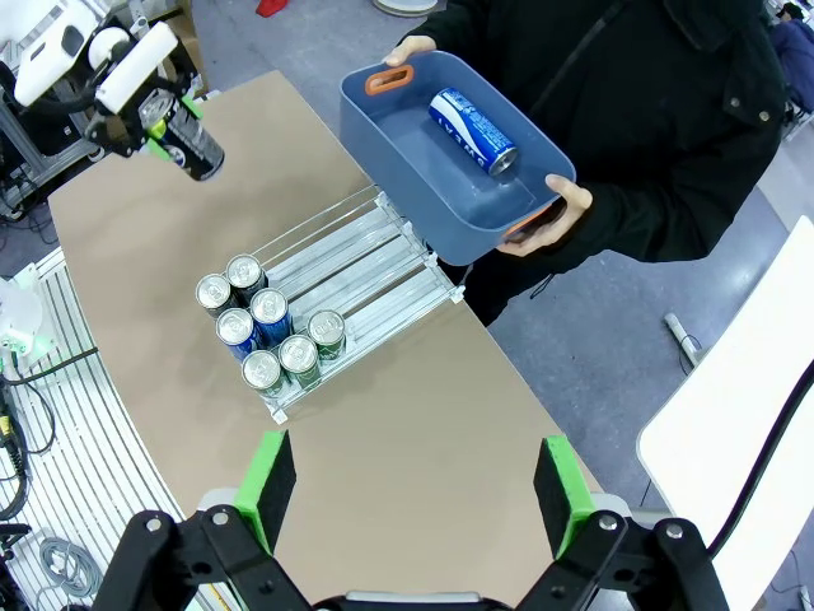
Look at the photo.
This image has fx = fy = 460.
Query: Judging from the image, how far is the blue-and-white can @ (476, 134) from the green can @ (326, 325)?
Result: distance from the blue-and-white can @ (476, 134) to the green can @ (326, 325) is roughly 328mm
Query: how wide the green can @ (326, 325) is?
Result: The width of the green can @ (326, 325) is 46mm.
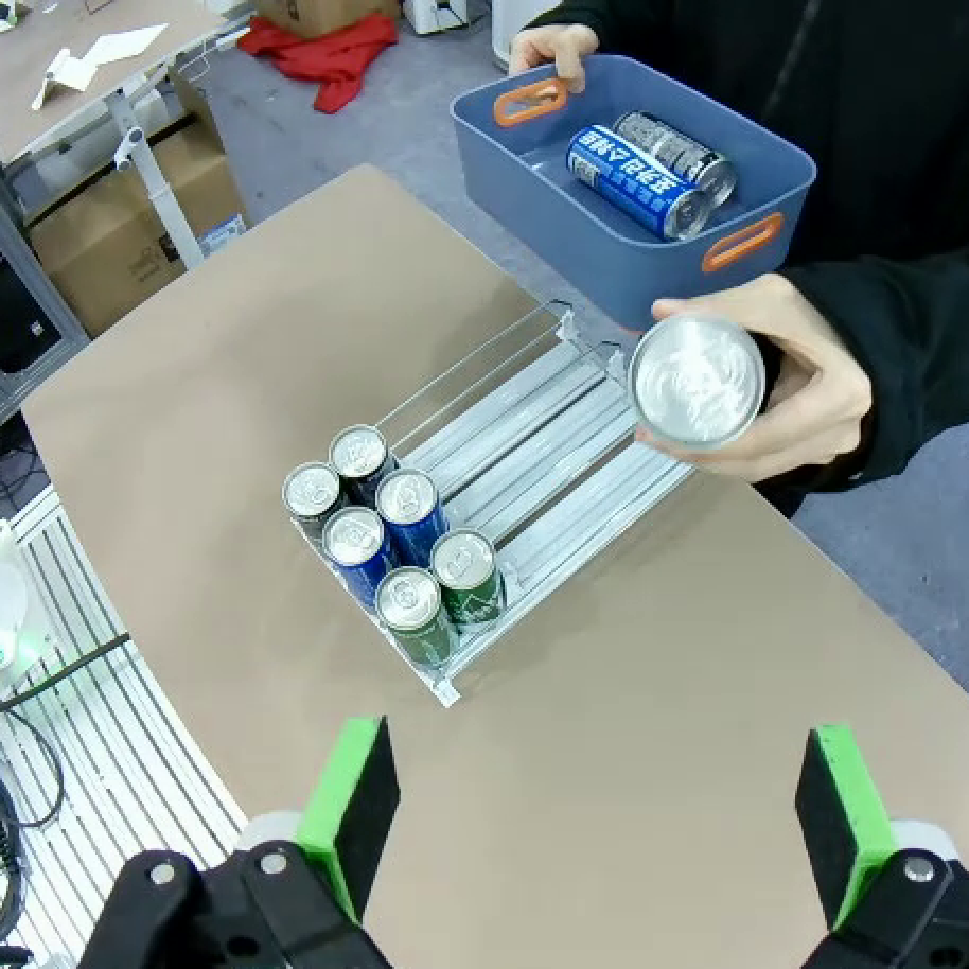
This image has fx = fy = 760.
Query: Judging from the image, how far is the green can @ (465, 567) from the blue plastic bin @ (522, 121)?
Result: distance from the green can @ (465, 567) to the blue plastic bin @ (522, 121) is roughly 402mm
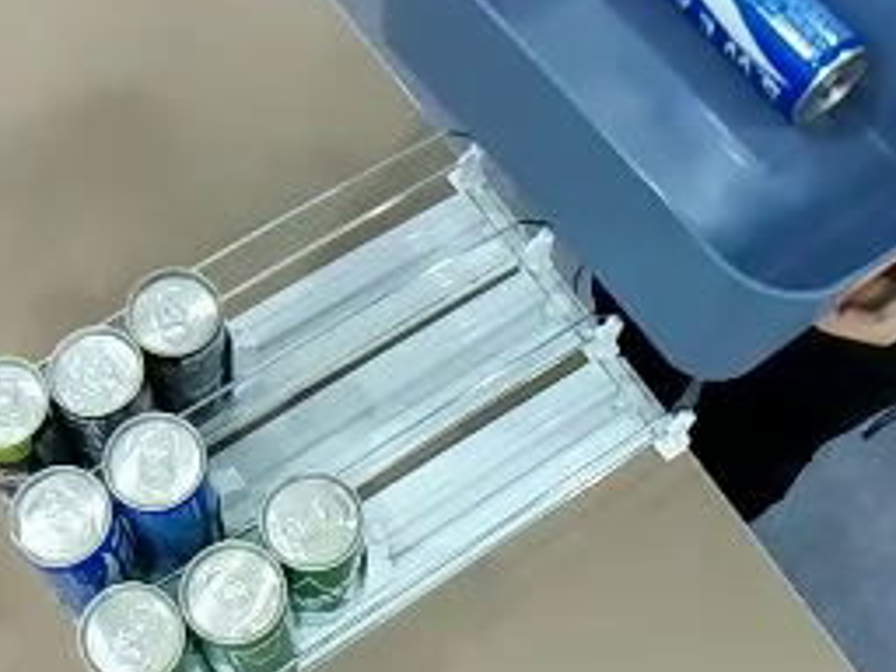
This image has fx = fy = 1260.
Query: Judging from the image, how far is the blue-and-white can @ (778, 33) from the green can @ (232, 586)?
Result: distance from the blue-and-white can @ (778, 33) to the green can @ (232, 586) is roughly 375mm
